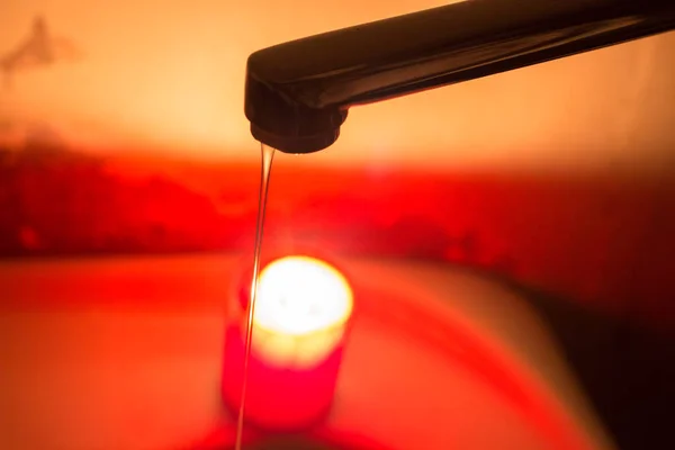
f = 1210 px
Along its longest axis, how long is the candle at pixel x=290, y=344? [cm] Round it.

roughly 7 cm

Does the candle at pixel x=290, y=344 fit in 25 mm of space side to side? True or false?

false

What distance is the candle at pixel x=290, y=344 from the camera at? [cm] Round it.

roughly 50 cm

